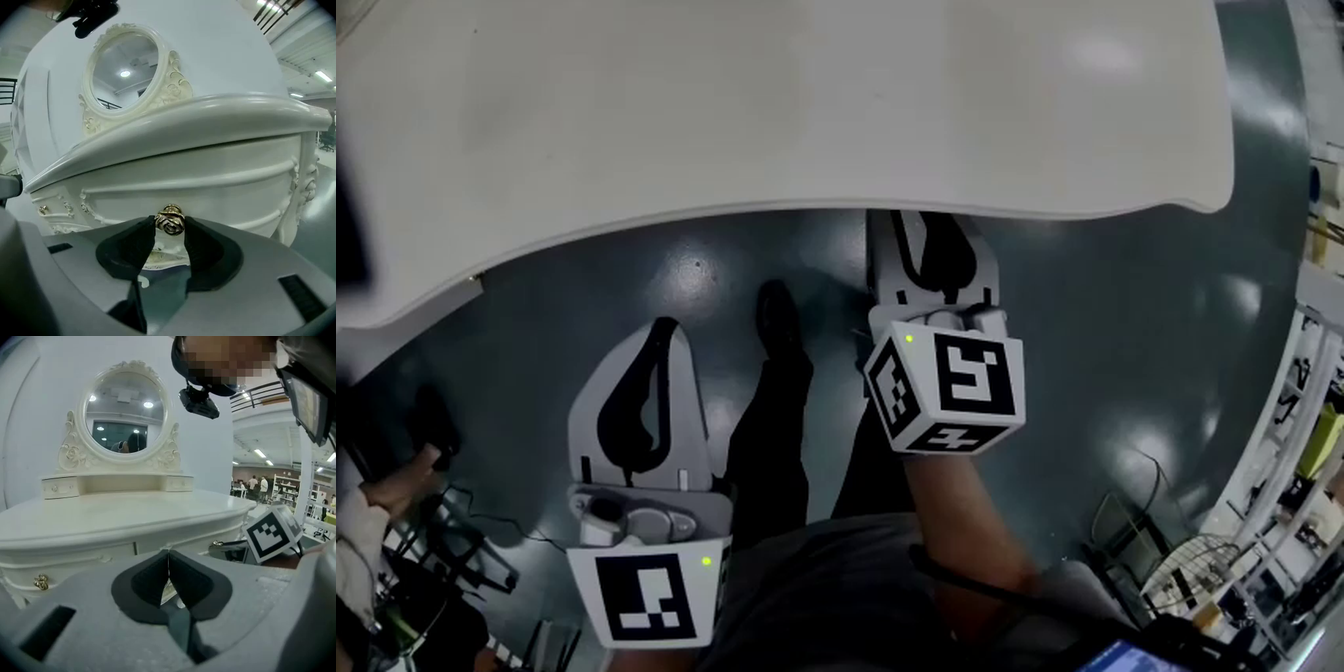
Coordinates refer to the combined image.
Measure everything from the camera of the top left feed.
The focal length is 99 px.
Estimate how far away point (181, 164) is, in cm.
7.0
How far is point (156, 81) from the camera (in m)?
0.366
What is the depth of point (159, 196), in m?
0.084
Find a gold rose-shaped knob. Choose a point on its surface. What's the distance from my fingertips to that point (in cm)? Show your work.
Where the fingertips would meet: pixel (163, 214), depth ~ 10.7 cm
Gold rose-shaped knob: pixel (171, 221), depth ~ 7.3 cm
Forward = object depth - fingertip depth = 7.3 - 10.7 = -3.4 cm
Right of the fingertips ~ 0.8 cm
Down from the fingertips ~ -1.1 cm
Total distance = sqrt(forward**2 + right**2 + down**2) = sqrt((-3.4)**2 + 0.8**2 + (-1.1)**2) = 3.7 cm
